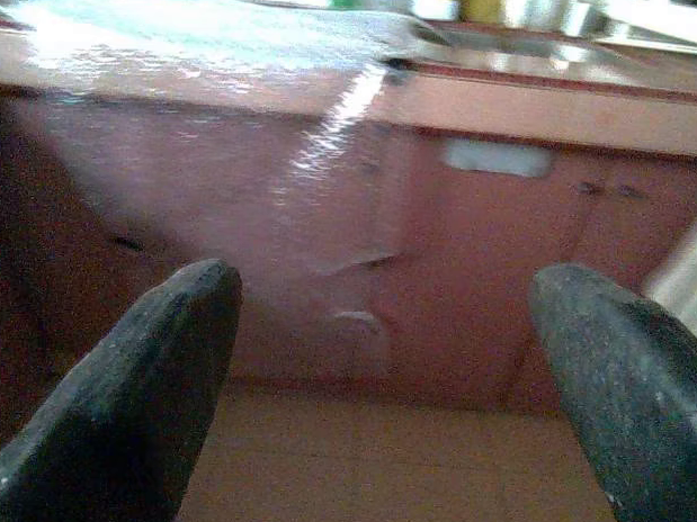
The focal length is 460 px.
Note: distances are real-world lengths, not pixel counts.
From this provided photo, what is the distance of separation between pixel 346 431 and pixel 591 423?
0.890m

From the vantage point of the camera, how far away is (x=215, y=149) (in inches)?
24.09

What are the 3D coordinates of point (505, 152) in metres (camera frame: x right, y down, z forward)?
(0.220, -0.154, 0.635)

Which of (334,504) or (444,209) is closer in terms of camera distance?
(444,209)

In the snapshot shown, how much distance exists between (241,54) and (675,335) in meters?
0.559

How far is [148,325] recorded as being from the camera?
6.9 cm

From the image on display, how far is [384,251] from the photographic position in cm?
71.0

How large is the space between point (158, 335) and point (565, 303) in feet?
0.241

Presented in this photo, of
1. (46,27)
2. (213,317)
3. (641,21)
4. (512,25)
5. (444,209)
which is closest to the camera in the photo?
(213,317)

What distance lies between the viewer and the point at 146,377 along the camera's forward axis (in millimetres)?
62

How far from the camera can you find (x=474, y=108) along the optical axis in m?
0.566

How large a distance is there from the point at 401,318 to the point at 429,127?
37.4 centimetres

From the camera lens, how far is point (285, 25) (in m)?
0.578

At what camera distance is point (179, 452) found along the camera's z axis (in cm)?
7.1

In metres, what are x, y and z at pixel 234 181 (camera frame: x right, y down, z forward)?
(-0.163, -0.114, 0.641)

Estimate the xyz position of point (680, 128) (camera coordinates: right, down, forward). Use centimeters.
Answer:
(42.3, -16.9, 57.5)

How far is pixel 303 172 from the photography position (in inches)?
24.60

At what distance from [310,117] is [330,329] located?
1.312 feet

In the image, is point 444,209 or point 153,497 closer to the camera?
point 153,497

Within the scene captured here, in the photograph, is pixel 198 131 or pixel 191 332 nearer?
pixel 191 332

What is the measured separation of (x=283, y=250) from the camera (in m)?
0.712

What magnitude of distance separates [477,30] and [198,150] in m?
0.660

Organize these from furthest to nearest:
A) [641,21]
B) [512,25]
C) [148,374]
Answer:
[512,25] > [641,21] > [148,374]
